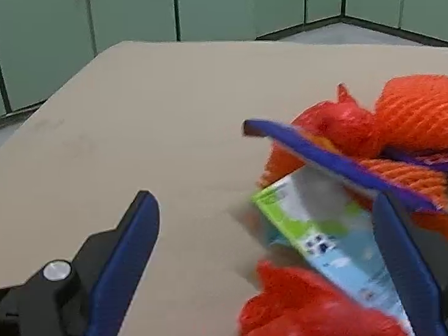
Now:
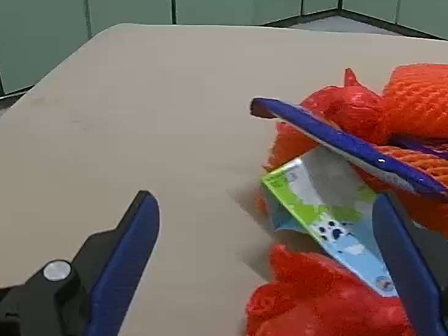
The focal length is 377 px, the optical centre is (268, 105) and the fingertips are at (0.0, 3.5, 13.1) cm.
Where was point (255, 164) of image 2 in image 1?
[248, 181]
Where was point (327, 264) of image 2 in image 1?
[309, 278]
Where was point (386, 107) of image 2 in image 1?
[377, 121]
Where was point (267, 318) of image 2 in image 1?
[254, 327]
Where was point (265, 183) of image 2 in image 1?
[256, 201]
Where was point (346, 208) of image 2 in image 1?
[334, 222]
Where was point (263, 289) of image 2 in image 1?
[255, 300]
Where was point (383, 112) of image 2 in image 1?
[373, 126]
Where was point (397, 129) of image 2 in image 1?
[388, 142]
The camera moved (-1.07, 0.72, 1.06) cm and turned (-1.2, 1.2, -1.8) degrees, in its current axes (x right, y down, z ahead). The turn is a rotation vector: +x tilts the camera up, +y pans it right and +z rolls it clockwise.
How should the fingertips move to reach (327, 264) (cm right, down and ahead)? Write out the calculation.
Match in image 1: (309, 278)
Lens distortion: significant, but it mostly cancels in the depth
With the camera's turn undone = (309, 278) rotated by (1.2, -1.2, 1.8) degrees = (295, 269)
Parallax in x = 295 - 327 = -32 px
Pixels from centre = 295 - 268 = 27 px
Depth = (focal length * move right - pixels from centre * move ahead) / parallax = (377 * (-1.07) - 27 * 1.06) / (-32) = (-403.39 - 28.62) / (-32) = -432.01 / (-32) = 13.5 cm
Right of the camera: about 2.3 cm
Down from the camera: about 6.1 cm
Offset = (right, down, depth) - fingertips = (2.3, 6.1, 13.5) - (0.0, 3.5, 13.1) = (2.3, 2.6, 0.4) cm
If I closed now, would that point be between the fingertips? no
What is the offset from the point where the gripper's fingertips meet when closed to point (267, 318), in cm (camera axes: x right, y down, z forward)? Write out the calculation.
Match in image 1: (254, 327)
Lens distortion: too large to triangulate
Estimated depth: about 13.8 cm
Right of the camera: about -0.1 cm
Down from the camera: about 8.8 cm
Offset = (right, down, depth) - fingertips = (-0.1, 8.8, 13.8) - (0.0, 3.5, 13.1) = (-0.1, 5.3, 0.7) cm
If I closed now, would that point be between the fingertips? no
